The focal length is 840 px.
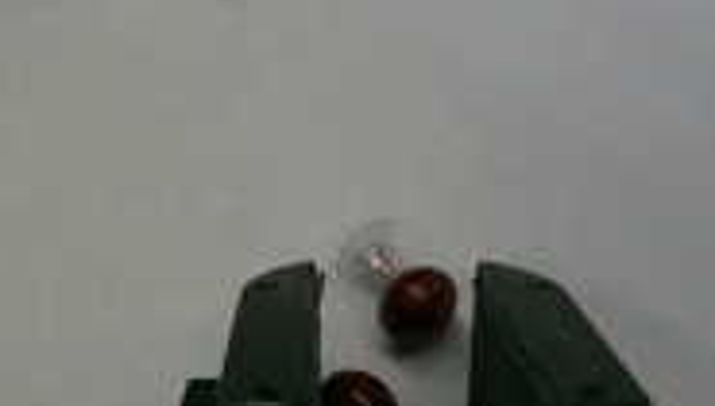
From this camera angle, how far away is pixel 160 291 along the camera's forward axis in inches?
4.92

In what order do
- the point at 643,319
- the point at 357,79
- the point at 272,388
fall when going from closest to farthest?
the point at 272,388
the point at 643,319
the point at 357,79

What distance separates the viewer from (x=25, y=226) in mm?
134

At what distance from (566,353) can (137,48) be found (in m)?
0.10

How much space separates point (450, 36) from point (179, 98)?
4.7cm

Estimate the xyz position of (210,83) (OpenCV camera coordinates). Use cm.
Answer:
(-2.5, -2.0, 14.6)

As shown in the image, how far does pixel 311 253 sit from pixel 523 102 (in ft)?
0.14

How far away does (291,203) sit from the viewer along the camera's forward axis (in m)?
0.13

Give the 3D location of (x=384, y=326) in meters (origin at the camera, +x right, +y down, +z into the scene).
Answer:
(0.004, 0.017, 0.113)

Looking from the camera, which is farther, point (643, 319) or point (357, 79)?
point (357, 79)

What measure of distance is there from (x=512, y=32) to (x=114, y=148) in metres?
0.07

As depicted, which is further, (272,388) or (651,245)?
(651,245)

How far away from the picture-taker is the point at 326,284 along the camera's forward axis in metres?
0.12

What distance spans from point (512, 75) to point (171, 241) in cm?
6.1

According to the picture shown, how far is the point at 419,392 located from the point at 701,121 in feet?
0.20

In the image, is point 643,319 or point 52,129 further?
point 52,129

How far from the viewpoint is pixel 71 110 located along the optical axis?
0.479 feet

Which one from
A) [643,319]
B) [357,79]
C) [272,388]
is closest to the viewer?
[272,388]

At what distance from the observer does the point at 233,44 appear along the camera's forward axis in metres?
0.15

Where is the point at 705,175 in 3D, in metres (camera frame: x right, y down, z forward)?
(0.051, -0.004, 0.126)

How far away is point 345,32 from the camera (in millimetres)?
148

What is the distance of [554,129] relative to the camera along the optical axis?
133 mm

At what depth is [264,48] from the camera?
0.487 feet
